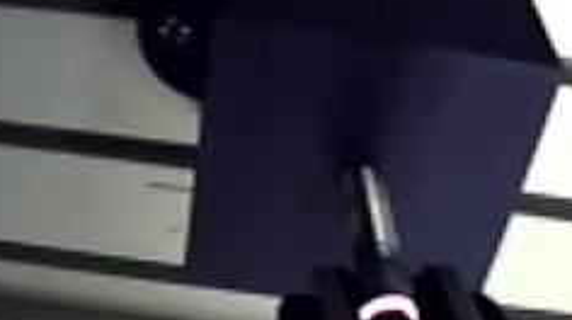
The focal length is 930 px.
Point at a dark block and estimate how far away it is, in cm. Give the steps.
Location: (381, 66)
Edge pixels: (208, 89), (540, 135)
Apparent size = sqrt((540 - 208)**2 + (135 - 89)**2) = 335 px
Real size ~ 7.2 cm
Distance = focal length * real size / apparent size = 930 * 7.2 / 335 = 20.0 cm
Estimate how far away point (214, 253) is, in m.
0.221
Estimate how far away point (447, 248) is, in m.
0.216
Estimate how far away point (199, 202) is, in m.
0.213
